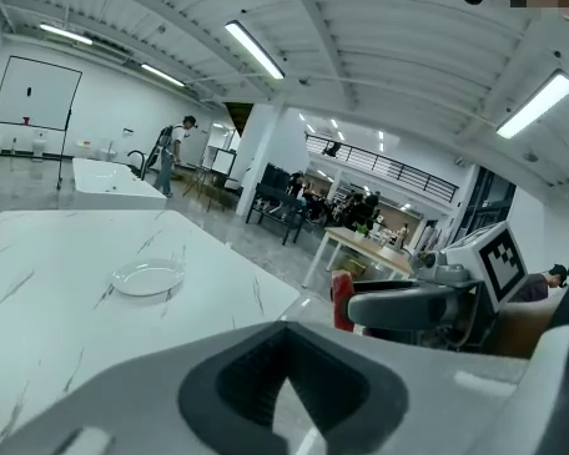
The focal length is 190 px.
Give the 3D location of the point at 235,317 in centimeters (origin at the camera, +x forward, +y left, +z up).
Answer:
(38.3, 10.8, -19.7)

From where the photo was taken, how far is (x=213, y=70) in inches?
131.09

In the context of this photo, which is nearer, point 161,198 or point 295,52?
point 161,198

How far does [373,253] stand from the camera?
1.704 m

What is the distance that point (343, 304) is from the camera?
5.80 inches

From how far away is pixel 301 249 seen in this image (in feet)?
11.075

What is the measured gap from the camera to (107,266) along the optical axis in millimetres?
335

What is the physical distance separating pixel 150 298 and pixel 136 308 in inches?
1.55

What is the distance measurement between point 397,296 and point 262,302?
0.394 metres

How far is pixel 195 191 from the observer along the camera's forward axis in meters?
4.493

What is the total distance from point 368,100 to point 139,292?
12.017 ft

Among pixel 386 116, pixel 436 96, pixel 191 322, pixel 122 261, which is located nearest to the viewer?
pixel 191 322

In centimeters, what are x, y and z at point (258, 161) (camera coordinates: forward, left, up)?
(379.5, 53.2, 138.5)

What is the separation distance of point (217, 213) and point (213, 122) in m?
3.413

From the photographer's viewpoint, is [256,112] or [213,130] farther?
[213,130]

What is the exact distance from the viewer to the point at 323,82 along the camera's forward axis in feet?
8.699

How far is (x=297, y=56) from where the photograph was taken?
7.235 feet

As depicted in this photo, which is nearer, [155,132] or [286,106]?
[286,106]

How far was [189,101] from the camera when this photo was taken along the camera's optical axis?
4.534m

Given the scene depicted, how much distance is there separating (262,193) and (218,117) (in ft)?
11.127

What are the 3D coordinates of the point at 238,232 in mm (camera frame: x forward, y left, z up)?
(3092, 760, -83)

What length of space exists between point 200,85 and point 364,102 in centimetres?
393.1

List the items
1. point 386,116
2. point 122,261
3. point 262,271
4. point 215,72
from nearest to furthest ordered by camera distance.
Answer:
point 122,261
point 262,271
point 386,116
point 215,72
